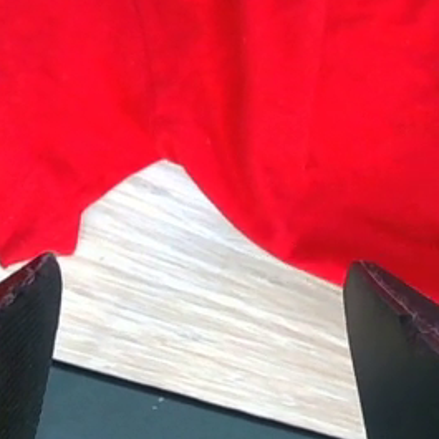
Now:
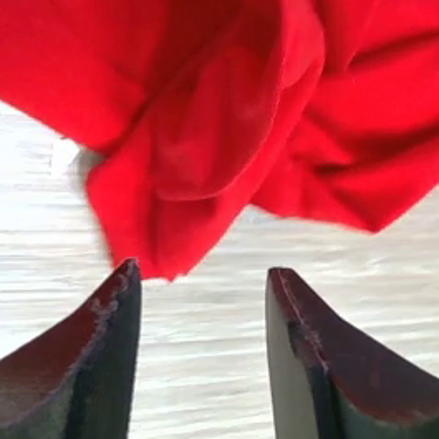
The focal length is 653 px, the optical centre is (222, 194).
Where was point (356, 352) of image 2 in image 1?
on the gripper
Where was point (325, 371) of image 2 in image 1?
on the gripper
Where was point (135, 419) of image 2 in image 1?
[185, 267]
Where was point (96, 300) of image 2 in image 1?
on the gripper
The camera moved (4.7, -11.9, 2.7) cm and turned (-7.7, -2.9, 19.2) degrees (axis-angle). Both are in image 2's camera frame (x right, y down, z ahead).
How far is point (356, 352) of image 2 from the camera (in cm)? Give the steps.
Same point in image 1: it moves with the camera, so can't triangulate
Depth ≈ 9.2 cm
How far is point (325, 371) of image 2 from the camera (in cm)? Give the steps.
Same point in image 1: it moves with the camera, so can't triangulate
Depth ≈ 8.4 cm
